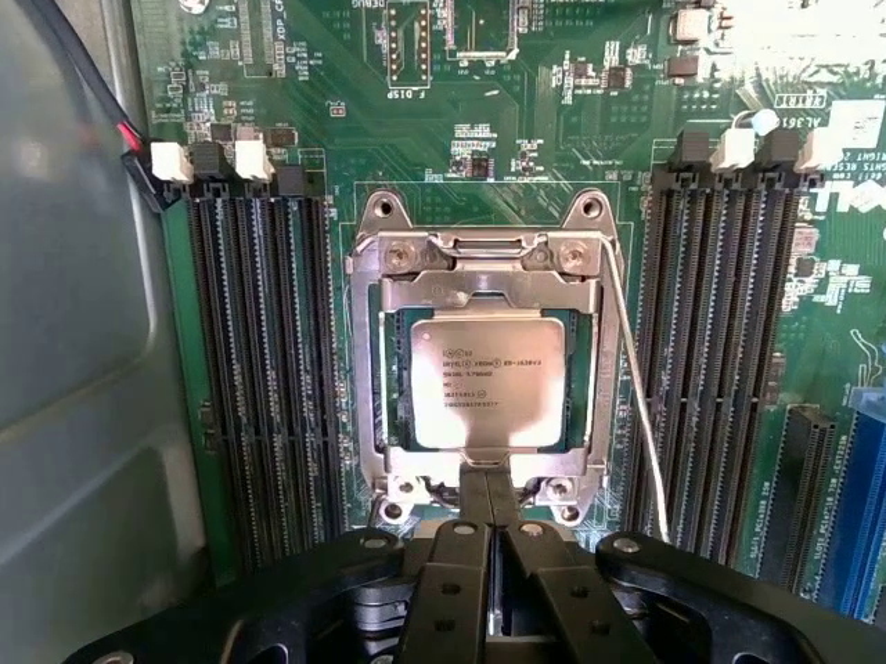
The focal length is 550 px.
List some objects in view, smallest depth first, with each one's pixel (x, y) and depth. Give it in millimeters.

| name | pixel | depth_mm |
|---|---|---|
| black cable | [65, 28] | 115 |
| black memory slot | [782, 205] | 140 |
| black memory slot | [708, 212] | 142 |
| black memory slot | [728, 233] | 144 |
| black memory slot | [659, 241] | 146 |
| black memory slot | [314, 223] | 148 |
| black memory slot | [201, 215] | 148 |
| black memory slot | [737, 311] | 150 |
| black memory slot | [685, 306] | 150 |
| metal CPU socket | [481, 379] | 152 |
| silver CPU processor | [487, 382] | 152 |
| black memory slot | [283, 288] | 153 |
| black expansion slot | [806, 451] | 155 |
| black memory slot | [245, 325] | 158 |
| blue expansion slot | [859, 529] | 164 |

